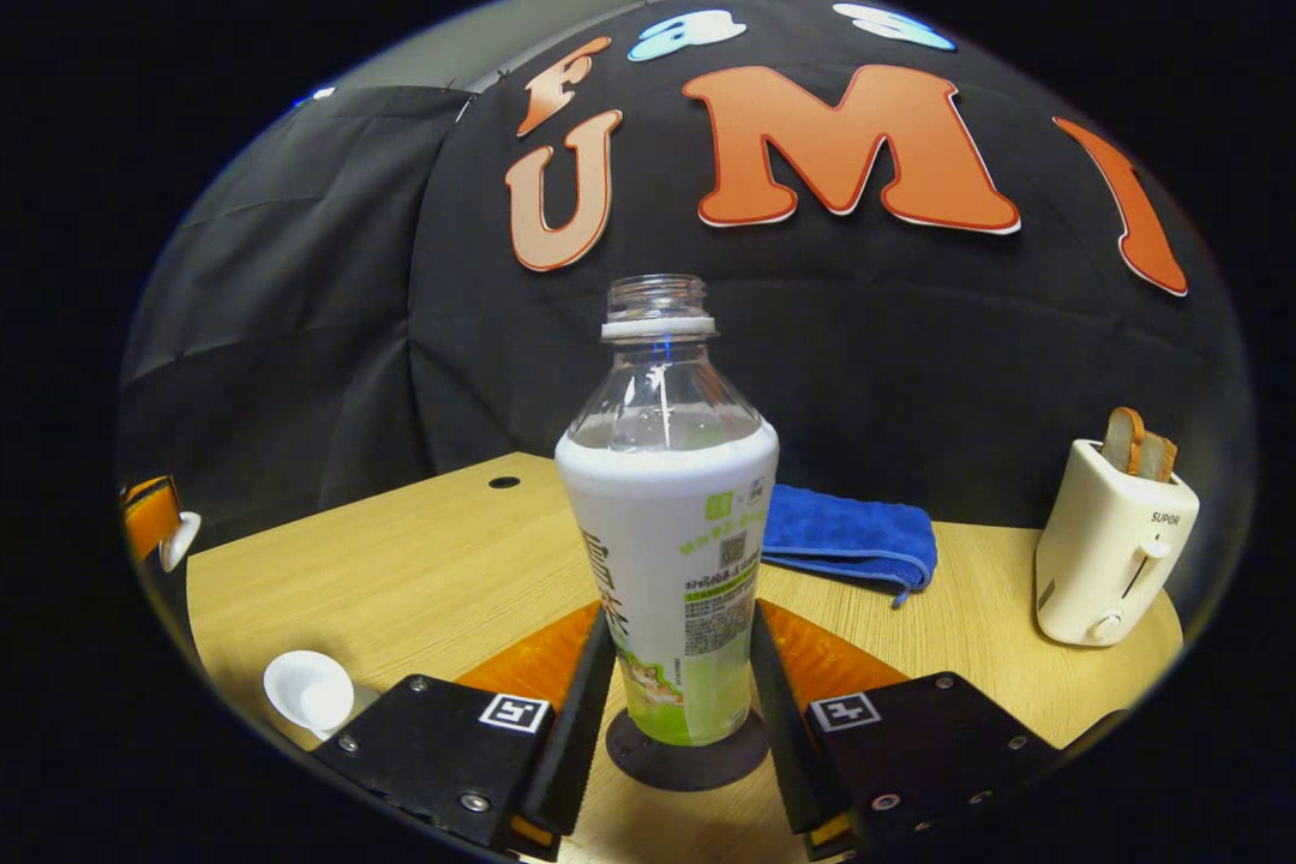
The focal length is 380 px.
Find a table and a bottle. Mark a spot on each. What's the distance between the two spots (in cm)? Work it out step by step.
Table: pixel (411, 564), depth ≈ 33.4 cm
Bottle: pixel (672, 540), depth ≈ 8.1 cm
Offset in the image plane ≈ 32.8 cm
Depth offset = 33.4 − 8.1 = 25.3 cm
Straight-line distance = √(offset in the image plane² + depth offset²) = √(32.8² + 25.3²) = 41.4 cm
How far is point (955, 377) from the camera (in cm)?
29.6
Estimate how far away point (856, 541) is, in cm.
31.8
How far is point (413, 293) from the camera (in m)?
0.692
